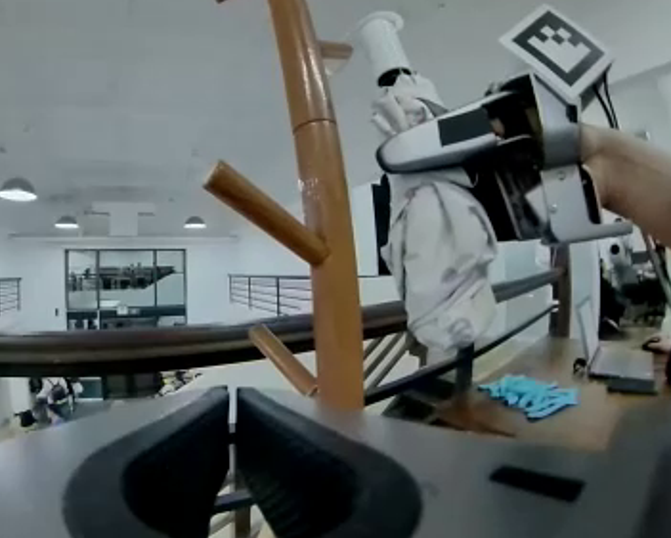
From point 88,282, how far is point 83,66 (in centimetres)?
482.3

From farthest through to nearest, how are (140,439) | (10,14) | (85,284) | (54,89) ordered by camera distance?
(85,284) > (54,89) > (10,14) > (140,439)

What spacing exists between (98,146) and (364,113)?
12.655ft

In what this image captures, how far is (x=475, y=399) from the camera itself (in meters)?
0.884

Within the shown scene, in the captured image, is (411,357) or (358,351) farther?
(411,357)

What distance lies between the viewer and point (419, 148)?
0.638 feet

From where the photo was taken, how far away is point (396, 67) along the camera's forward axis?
8.68 inches

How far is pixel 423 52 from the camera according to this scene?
285.2 cm

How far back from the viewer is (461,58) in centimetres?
270.8

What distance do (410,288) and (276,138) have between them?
459.6 centimetres

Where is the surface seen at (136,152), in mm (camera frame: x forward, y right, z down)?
(3512, -2965, -1845)

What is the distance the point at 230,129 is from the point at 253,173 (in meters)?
1.202

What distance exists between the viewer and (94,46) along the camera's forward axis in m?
1.689

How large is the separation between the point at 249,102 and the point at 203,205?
3.103 m

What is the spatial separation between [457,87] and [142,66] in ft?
11.260

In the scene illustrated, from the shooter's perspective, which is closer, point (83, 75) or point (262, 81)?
point (83, 75)

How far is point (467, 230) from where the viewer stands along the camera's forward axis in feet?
0.638

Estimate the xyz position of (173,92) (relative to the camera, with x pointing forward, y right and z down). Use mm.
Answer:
(2727, -1818, -2167)

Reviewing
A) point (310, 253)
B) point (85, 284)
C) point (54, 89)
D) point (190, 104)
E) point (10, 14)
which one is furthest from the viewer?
point (85, 284)

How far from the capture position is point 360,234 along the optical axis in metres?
4.487

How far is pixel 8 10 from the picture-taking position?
2.677ft

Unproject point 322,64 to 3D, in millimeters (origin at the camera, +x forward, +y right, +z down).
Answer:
(205, 0, -162)

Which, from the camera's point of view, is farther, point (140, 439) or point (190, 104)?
point (190, 104)
